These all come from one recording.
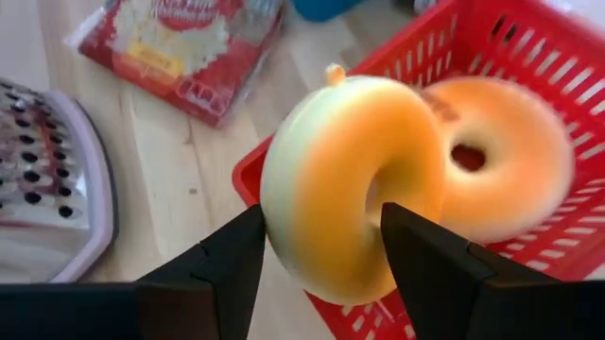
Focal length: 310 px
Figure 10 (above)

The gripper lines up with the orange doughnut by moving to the right.
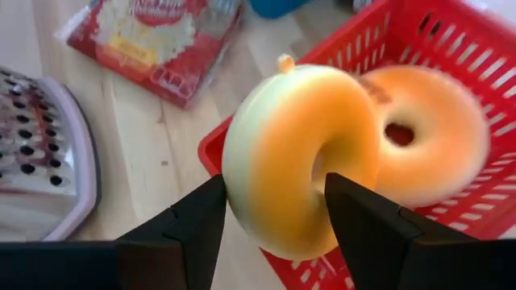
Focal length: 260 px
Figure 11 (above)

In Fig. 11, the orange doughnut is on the right.
